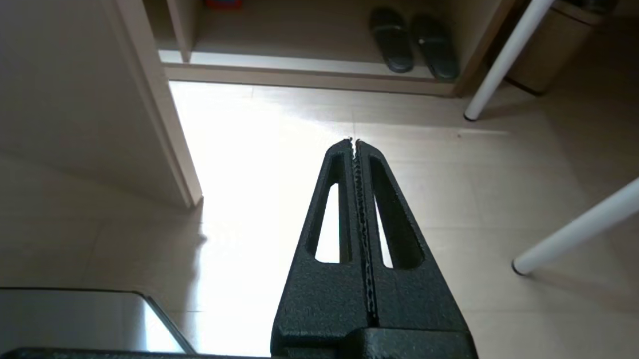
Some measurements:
| range to the surface at (466,54) | 106 cm |
| viewer distance to the floor at pixel (464,205) | 97 cm |
| range to the surface at (527,316) | 85 cm |
| farther from camera (the surface at (60,177) vs the surface at (576,196)) | the surface at (576,196) |
| distance the surface at (31,219) to the surface at (584,269) | 131 cm |
| the floor at pixel (464,205) / the surface at (532,123) distance | 41 cm |
